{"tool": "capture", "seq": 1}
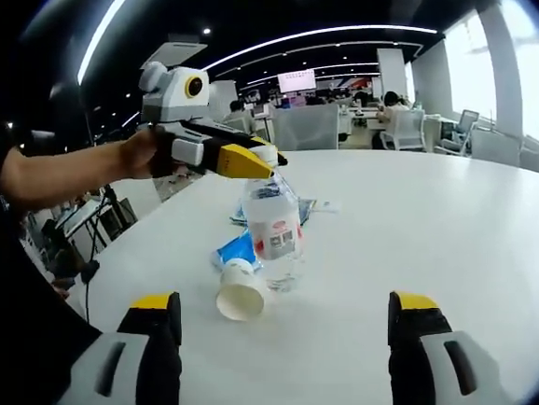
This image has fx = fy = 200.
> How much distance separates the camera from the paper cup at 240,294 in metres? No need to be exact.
0.25
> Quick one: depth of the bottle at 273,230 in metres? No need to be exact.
0.20
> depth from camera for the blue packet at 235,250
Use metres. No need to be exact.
0.38
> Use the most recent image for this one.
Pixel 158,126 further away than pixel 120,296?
No
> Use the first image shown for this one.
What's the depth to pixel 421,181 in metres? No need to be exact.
0.53
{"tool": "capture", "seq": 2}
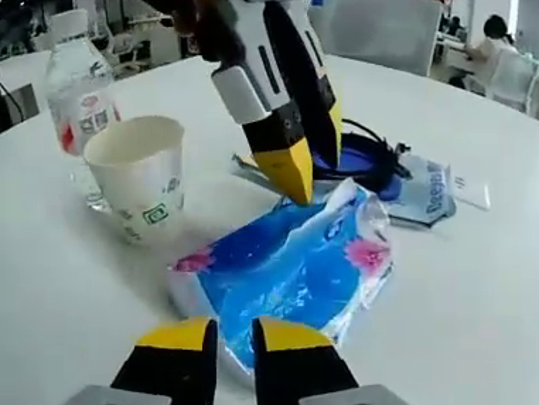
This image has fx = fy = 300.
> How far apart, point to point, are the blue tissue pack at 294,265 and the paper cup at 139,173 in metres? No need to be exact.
0.11
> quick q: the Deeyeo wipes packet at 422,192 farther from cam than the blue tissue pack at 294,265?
Yes
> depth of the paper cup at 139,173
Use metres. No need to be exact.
0.18
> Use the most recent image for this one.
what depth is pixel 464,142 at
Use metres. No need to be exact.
0.42
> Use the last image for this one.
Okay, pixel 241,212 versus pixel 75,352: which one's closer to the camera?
pixel 75,352
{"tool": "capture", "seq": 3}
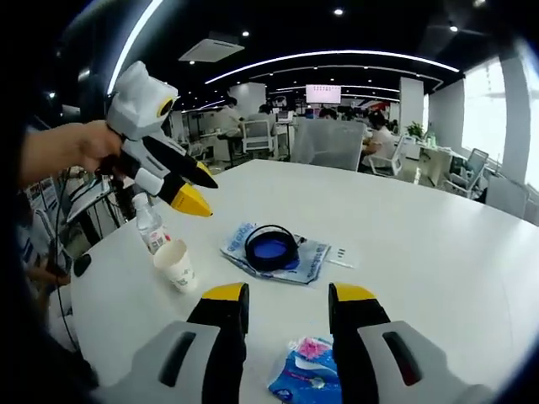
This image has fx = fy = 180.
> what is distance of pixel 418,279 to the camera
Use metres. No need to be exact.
0.27
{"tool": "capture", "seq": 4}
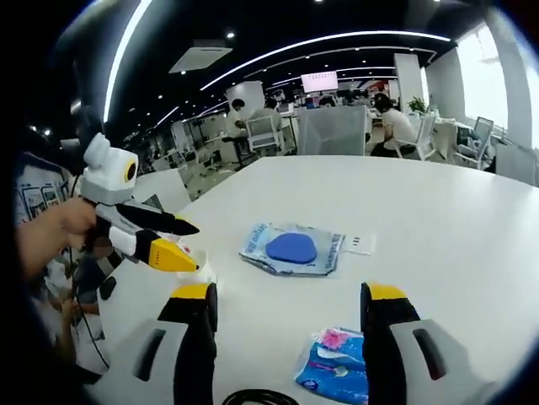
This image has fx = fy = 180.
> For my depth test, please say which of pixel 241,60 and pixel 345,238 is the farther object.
pixel 241,60
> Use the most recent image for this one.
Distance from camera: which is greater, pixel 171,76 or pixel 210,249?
pixel 171,76
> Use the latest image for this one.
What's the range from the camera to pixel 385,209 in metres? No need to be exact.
0.44
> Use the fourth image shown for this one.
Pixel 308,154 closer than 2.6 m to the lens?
Yes
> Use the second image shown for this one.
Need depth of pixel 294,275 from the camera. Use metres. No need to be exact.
0.18
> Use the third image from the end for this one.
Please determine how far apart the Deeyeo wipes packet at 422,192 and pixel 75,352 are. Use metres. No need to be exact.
0.33
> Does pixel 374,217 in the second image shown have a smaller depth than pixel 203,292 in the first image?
Yes
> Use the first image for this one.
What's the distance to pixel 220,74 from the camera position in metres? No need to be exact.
4.92
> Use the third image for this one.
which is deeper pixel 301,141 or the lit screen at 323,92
lit screen at 323,92
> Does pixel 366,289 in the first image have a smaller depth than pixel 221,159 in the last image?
Yes
